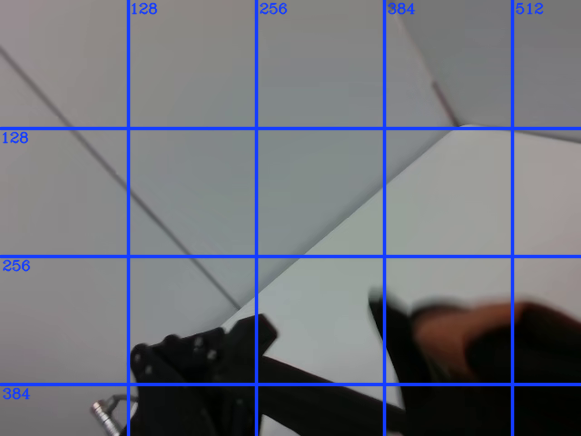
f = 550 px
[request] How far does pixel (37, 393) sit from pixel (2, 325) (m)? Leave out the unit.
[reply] 0.103
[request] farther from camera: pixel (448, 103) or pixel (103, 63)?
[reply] pixel (448, 103)
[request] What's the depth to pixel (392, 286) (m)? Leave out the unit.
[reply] 0.583
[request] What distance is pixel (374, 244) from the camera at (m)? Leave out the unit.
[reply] 0.667
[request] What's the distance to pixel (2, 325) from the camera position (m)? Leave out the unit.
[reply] 0.659
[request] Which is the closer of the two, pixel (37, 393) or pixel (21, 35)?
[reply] pixel (21, 35)
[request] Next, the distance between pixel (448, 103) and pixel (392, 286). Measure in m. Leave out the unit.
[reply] 0.311
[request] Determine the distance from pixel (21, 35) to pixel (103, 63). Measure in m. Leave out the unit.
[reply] 0.083
